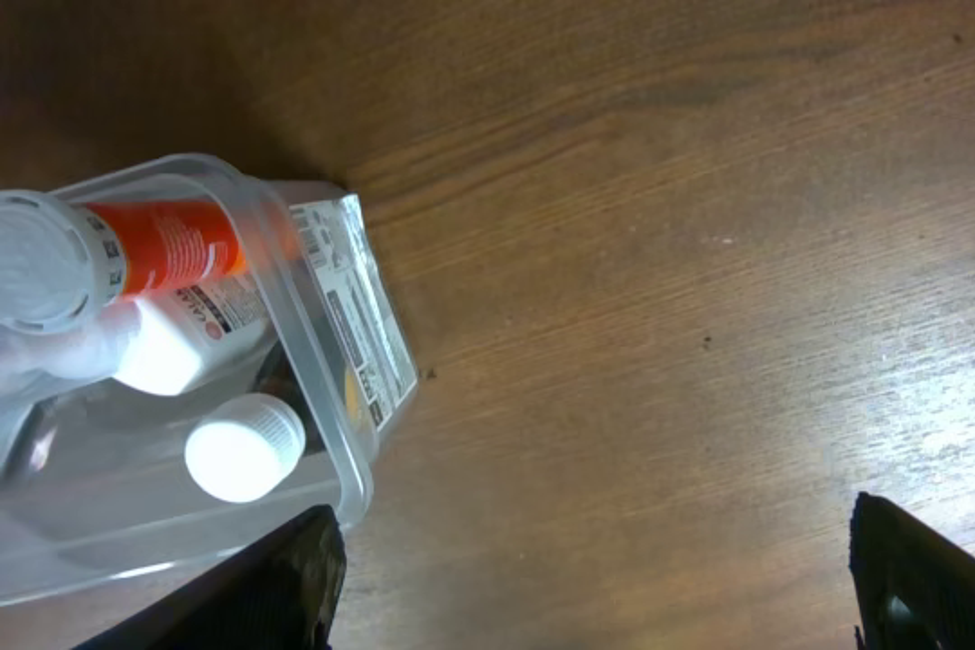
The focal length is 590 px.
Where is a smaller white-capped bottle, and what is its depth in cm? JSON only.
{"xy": [244, 448], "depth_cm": 17.7}
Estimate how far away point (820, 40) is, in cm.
23.8
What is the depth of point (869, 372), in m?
0.275
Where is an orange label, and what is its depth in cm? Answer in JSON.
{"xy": [147, 271], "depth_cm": 15.6}
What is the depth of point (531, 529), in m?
0.311
